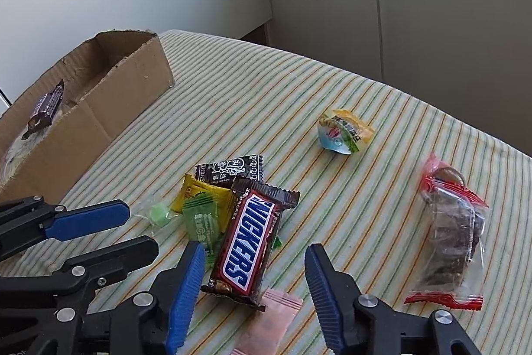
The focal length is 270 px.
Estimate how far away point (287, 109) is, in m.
0.217
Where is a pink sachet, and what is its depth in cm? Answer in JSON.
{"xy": [254, 352], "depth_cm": 12.0}
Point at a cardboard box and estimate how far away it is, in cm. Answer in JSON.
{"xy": [116, 73], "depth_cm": 19.8}
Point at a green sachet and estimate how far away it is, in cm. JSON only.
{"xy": [201, 219], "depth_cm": 16.3}
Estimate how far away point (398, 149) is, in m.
0.179
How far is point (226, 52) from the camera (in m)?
0.289
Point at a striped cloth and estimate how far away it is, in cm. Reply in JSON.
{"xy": [239, 98], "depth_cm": 23.5}
